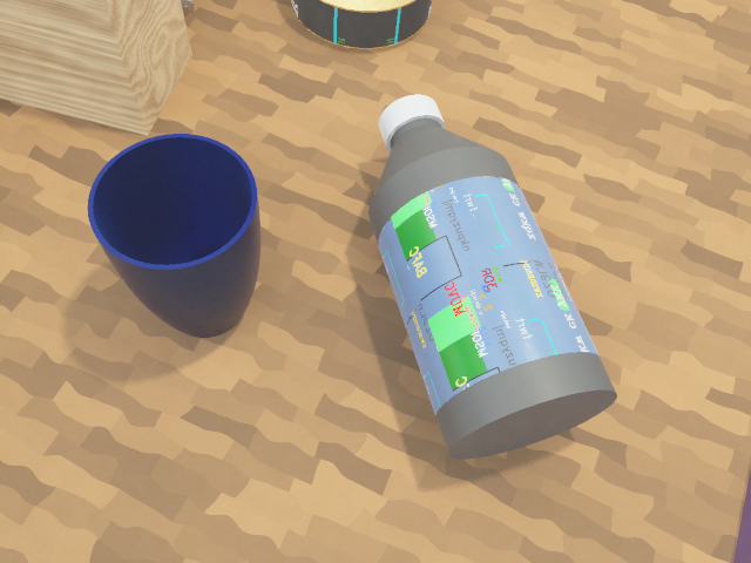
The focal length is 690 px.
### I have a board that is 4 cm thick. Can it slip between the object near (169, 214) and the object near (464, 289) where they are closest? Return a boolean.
true

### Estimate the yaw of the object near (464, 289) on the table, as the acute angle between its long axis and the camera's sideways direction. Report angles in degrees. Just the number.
74

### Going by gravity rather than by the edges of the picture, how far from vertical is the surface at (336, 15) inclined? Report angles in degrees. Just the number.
0

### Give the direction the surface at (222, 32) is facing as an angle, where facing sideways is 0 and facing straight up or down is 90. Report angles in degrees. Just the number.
90

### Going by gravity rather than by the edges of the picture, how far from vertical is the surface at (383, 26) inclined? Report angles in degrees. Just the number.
0

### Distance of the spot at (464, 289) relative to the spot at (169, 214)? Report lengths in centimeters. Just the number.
13

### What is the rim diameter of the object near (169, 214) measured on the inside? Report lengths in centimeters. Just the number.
6

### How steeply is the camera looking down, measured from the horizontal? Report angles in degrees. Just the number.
61

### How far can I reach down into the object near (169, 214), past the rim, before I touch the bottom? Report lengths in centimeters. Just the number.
8

